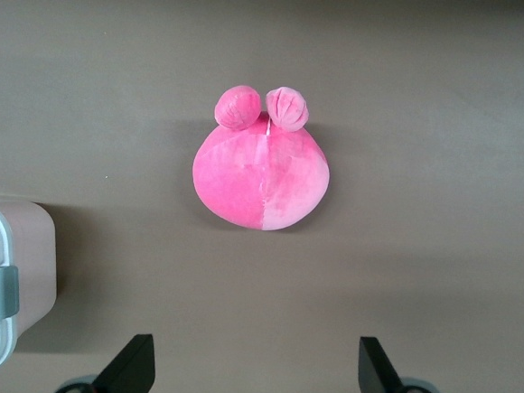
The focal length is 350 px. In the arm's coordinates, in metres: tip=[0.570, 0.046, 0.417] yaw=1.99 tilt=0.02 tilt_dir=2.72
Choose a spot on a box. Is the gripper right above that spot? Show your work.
Box: pixel (20, 271)
Going straight down, the gripper lands at: (270, 228)
Offset right in the picture ≈ -0.329 m
Offset up in the picture ≈ -0.035 m
Picture right, in the arm's axes = (cos(yaw), sin(yaw)) = (cos(1.99), sin(1.99)) = (-0.407, 0.913)
Picture up, in the arm's axes = (-sin(yaw), cos(yaw)) = (-0.913, -0.407)
Move = offset right × picture right + offset up × picture up = -0.329 × (-0.407, 0.913) + (-0.035) × (-0.913, -0.407) = (0.166, -0.286) m
Target = tip + move = (0.570, 0.046) + (0.166, -0.286) = (0.736, -0.240) m
Distance to move = √(0.166² + (-0.286)²) = 0.331 m
Lined up (within 0.02 m)? 0.331 ≥ 0.02, so no
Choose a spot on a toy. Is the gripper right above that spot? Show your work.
Toy: pixel (263, 172)
Going straight down, the gripper lands at: (270, 228)
Offset right in the picture ≈ -0.005 m
Offset up in the picture ≈ 0.089 m
Picture right, in the arm's axes = (cos(yaw), sin(yaw)) = (cos(1.99), sin(1.99)) = (-0.407, 0.913)
Picture up, in the arm's axes = (-sin(yaw), cos(yaw)) = (-0.913, -0.407)
Move = offset right × picture right + offset up × picture up = -0.005 × (-0.407, 0.913) + 0.089 × (-0.913, -0.407) = (-0.079, -0.041) m
Target = tip + move = (0.570, 0.046) + (-0.079, -0.041) = (0.491, 0.005) m
Distance to move = √((-0.079)² + (-0.041)²) = 0.089 m
Lined up (within 0.02 m)? 0.089 ≥ 0.02, so no
